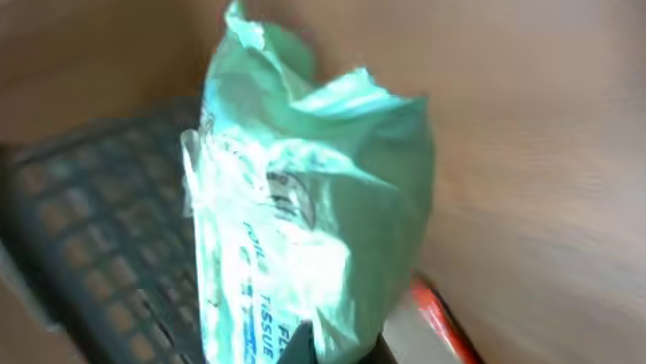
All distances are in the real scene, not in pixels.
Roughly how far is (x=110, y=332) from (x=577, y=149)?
1.312 ft

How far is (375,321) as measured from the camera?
0.075 m

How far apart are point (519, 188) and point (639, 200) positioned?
0.052 metres

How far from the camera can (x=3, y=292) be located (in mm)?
790

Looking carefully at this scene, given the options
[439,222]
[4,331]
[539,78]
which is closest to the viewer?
[539,78]

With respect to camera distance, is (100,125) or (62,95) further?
(62,95)

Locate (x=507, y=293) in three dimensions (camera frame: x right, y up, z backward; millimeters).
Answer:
(100, -60, -229)

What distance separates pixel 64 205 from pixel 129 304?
0.344ft

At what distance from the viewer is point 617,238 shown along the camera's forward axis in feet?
0.470

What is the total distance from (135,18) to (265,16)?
0.471 metres

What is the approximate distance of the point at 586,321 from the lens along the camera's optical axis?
179mm

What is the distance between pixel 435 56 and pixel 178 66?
683 millimetres

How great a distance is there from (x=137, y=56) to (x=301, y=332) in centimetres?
78.7

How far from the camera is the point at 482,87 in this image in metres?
0.171

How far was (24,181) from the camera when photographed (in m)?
0.379

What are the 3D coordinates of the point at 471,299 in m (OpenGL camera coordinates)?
(0.095, -0.075, -0.274)

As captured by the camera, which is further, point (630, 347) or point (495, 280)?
point (495, 280)

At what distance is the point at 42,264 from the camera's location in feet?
1.220

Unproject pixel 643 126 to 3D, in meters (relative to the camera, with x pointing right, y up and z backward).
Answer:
(0.090, 0.016, -0.117)

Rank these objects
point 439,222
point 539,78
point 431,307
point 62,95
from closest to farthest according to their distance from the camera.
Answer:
point 539,78 → point 439,222 → point 431,307 → point 62,95

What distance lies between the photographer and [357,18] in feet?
0.773

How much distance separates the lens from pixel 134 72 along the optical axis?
0.769 meters
